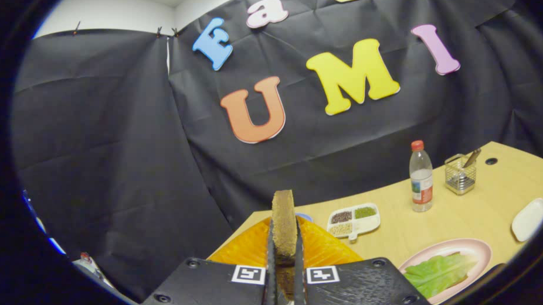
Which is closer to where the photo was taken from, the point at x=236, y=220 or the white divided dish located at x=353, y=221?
The white divided dish located at x=353, y=221
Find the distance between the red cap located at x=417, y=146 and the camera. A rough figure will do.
Approx. 37 cm
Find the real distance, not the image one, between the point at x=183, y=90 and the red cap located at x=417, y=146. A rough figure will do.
Approx. 106 cm
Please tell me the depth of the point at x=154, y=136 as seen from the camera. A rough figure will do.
Approx. 80 cm
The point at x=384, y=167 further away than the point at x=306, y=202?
No
